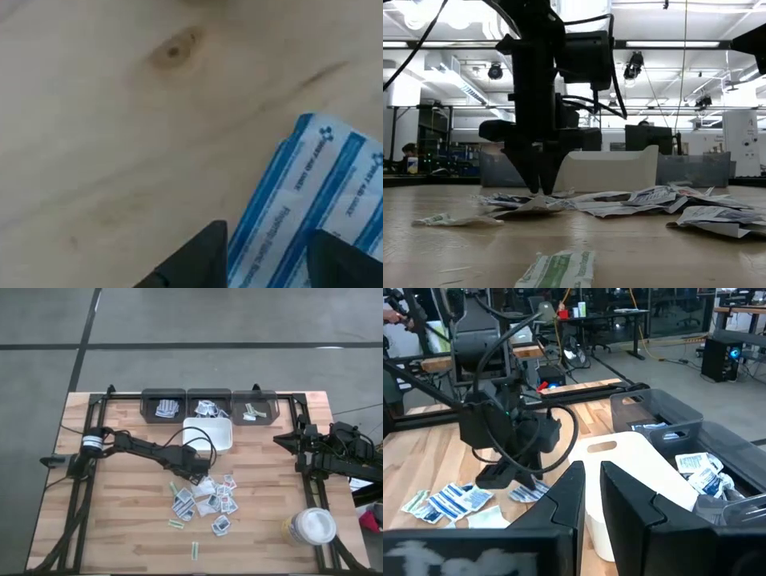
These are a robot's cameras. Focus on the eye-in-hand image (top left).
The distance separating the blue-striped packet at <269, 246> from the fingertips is 0.003 m.
